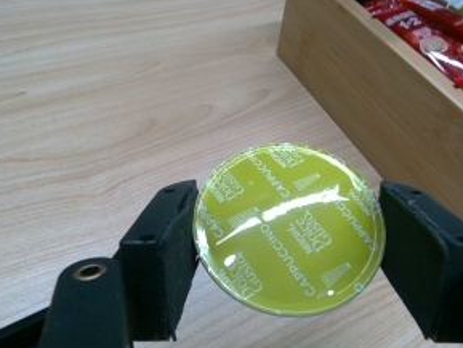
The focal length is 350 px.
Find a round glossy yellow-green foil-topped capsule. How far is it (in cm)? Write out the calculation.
Position in the image: (289, 226)
Edge pixels: (194, 230), (383, 230)
Size in the image = 383 - 194 = 189 px
Real size ≈ 4.5 cm
Distance = focal length × real size / size in the image = 350 × 4.5 / 189 = 8.3 cm
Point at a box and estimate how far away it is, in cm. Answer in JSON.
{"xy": [436, 145], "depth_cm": 18.9}
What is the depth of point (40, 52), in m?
0.268
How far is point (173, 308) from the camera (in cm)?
7.5
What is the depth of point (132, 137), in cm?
23.0
